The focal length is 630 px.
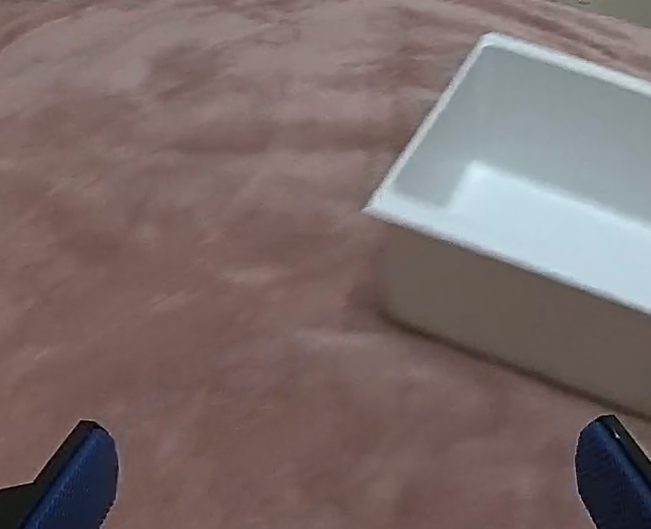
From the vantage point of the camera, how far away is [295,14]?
0.568m

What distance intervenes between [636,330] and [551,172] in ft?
0.594

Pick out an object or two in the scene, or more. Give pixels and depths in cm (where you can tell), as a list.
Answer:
- white box (598,257)
- pink bedspread (29,268): 34.5 cm

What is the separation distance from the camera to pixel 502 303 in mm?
284

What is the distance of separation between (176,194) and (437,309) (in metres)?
0.187

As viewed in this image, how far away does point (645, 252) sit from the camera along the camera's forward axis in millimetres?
375

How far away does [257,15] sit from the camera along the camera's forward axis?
0.572 meters

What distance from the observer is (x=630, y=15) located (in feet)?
4.069

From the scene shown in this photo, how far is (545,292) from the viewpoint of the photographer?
0.261 m

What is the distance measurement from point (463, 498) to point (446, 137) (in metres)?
0.197

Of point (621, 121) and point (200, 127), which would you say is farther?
point (200, 127)

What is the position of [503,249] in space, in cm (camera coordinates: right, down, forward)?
(7.4, -0.6, 25.2)

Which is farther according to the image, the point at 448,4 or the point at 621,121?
the point at 448,4

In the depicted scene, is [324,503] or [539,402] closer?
[324,503]

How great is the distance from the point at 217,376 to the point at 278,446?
49 mm

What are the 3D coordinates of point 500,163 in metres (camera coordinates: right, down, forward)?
(0.122, -0.070, 0.422)

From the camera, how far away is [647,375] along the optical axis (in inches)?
10.56

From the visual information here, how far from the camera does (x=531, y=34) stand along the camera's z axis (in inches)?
21.27
